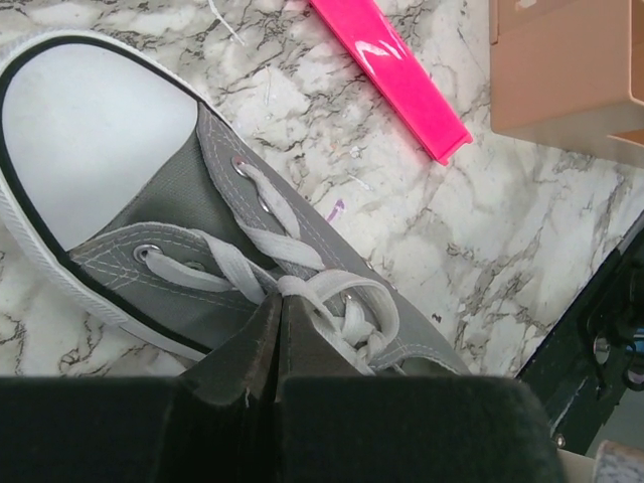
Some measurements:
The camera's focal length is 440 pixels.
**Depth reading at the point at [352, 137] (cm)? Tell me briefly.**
Approximately 25.0cm.

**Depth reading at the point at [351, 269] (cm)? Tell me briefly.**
Approximately 18.2cm.

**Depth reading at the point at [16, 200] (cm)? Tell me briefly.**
Approximately 13.0cm.

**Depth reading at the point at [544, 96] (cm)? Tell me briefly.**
Approximately 29.5cm.

